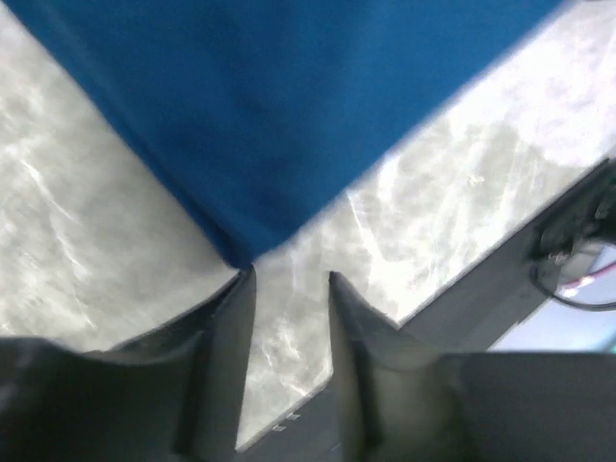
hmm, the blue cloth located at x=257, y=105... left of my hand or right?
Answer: left
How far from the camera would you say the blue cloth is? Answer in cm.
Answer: about 15.2 cm
